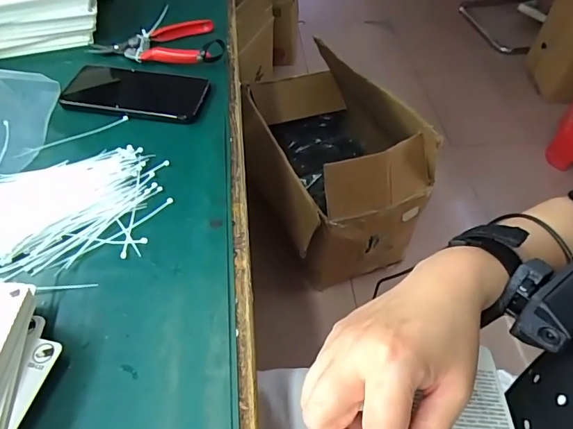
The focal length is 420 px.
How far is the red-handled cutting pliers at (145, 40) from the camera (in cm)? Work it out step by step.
Edges: (91, 48), (213, 30)
Real size parallel to the image plane ≈ 16.0 cm
Size in the image = √((213 − 91)² + (48 − 30)²) = 123 px
Depth = focal length × real size / size in the image = 420 × 16.0 / 123 = 54.6 cm
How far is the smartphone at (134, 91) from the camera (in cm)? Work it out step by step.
Edges: (67, 85), (203, 103)
Real size parallel to the image plane ≈ 15.8 cm
Size in the image = √((203 − 67)² + (103 − 85)²) = 137 px
Depth = focal length × real size / size in the image = 420 × 15.8 / 137 = 48.4 cm
